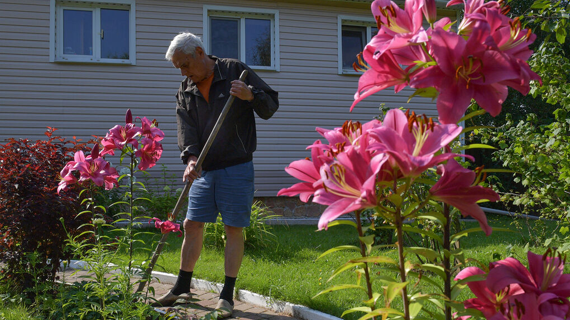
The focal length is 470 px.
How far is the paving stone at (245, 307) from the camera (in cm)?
411.3
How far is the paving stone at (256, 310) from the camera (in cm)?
399.2
